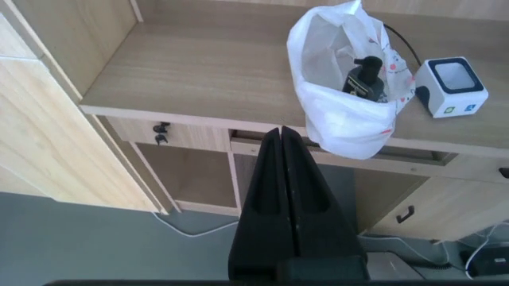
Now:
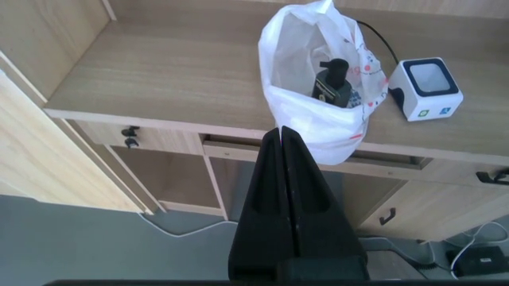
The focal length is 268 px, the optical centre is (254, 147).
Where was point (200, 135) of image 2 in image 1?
[230, 131]
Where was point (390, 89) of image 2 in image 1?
[416, 87]
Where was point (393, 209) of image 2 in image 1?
[411, 207]
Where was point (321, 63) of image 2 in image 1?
[355, 61]
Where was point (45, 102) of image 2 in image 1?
[81, 98]
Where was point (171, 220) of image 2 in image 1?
[186, 220]
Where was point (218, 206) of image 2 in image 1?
[234, 206]
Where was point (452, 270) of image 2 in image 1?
[466, 270]
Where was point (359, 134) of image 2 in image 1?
[389, 129]
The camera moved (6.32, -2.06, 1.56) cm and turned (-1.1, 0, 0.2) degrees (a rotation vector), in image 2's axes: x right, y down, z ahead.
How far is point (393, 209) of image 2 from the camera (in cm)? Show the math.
Same point in image 1: (411, 207)
Lens distortion: small
Corrected for the turn = (411, 207) rotated by (1.1, 0, -0.2) degrees = (411, 201)
Parallax in x = 411 - 393 = 18 px
Pixels from centre = 411 - 254 = 157 px
Depth = (focal length × move right - pixels from centre × move ahead) / parallax = (268 × 6.32 - 157 × 1.56) / 18 = (1693.76 - 244.92) / 18 = 1448.84 / 18 = 80.5 cm
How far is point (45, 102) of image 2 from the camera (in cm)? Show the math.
Same point in image 1: (81, 98)
Lens distortion: small
Corrected for the turn = (81, 98) rotated by (1.1, 0, -0.2) degrees = (80, 93)
Parallax in x = 80 - 45 = 35 px
Pixels from centre = 80 - 254 = -174 px
Depth = (focal length × move right - pixels from centre × move ahead) / parallax = (268 × 6.32 - (-174) × 1.56) / 35 = (1693.76 - (-271.44)) / 35 = 1965.2 / 35 = 56.1 cm
